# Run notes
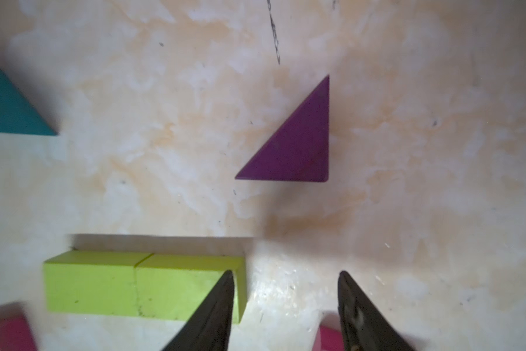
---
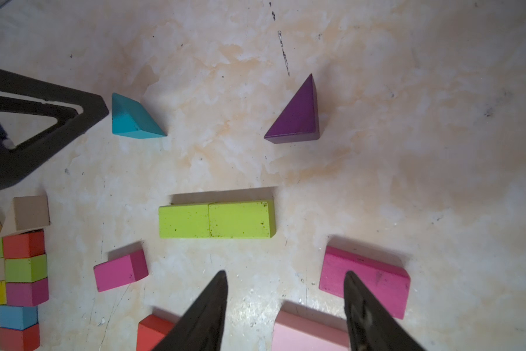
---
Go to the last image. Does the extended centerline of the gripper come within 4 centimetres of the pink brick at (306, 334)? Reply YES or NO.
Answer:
NO
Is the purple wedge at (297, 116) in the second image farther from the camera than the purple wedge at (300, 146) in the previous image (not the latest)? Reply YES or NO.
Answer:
YES
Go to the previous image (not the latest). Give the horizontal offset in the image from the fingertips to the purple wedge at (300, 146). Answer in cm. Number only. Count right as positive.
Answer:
0.7
